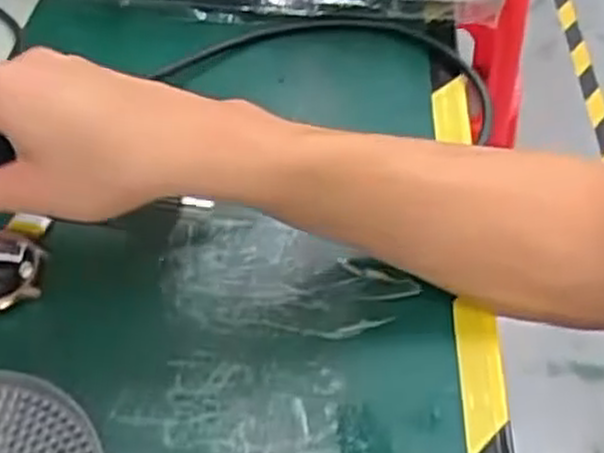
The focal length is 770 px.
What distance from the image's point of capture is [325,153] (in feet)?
1.07

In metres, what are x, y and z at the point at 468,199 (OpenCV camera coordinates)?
(0.075, -0.013, 0.353)

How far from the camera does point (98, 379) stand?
1.157 feet

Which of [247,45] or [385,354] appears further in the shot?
[247,45]

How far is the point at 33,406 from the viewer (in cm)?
33.6

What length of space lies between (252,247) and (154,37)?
8.53 inches

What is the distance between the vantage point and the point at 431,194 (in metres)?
0.35

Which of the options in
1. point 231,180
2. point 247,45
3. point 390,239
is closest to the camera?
point 231,180

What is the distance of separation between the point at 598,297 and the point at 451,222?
8.1 cm

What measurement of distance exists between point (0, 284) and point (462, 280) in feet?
0.73

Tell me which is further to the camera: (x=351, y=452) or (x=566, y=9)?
(x=566, y=9)

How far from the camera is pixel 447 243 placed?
0.36 meters

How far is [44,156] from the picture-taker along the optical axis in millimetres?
308

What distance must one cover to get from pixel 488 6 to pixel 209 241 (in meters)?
0.26

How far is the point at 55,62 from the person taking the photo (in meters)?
0.33

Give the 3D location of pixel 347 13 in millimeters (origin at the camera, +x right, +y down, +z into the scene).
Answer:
(31, -146, 517)

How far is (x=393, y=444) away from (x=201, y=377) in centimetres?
8.9

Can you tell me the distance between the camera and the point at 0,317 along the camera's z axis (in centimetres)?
37.2

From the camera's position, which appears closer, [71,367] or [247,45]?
[71,367]

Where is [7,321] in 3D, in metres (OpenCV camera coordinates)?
(-0.141, 0.045, 0.372)

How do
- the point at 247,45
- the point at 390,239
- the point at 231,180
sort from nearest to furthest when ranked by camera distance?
the point at 231,180 → the point at 390,239 → the point at 247,45

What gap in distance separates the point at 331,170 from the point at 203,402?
11.7cm

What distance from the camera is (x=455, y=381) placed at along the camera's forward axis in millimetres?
361
